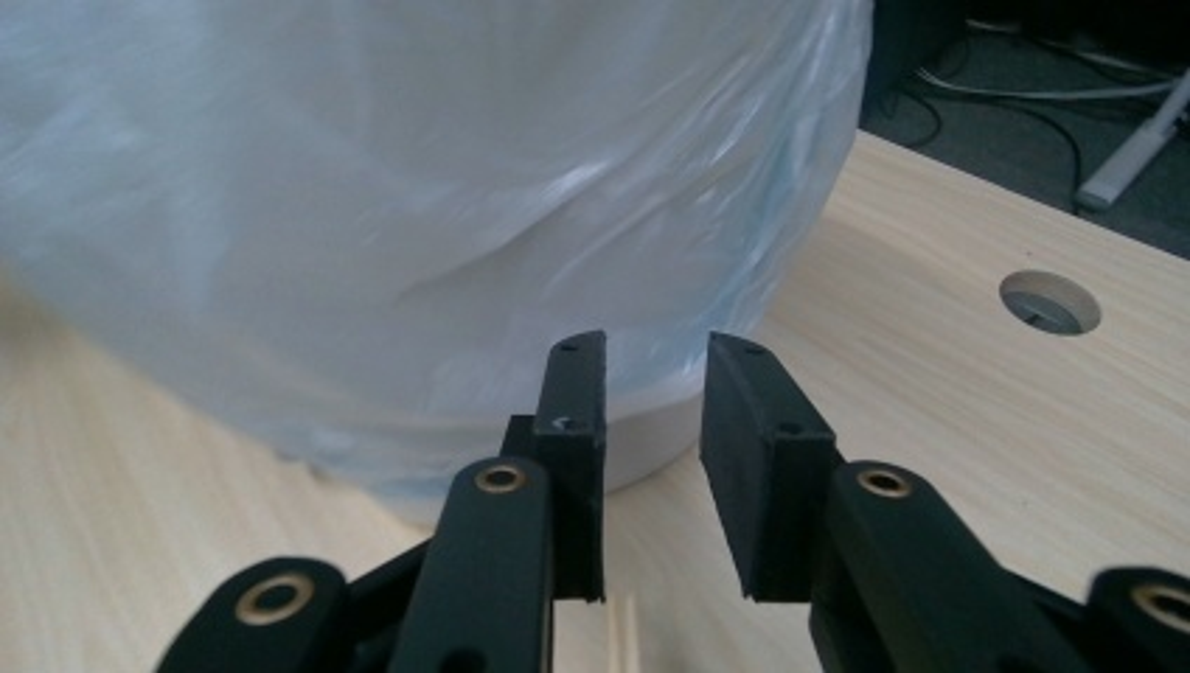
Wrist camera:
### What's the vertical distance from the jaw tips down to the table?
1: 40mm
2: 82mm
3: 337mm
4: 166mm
4

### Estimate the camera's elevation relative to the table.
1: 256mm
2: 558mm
1

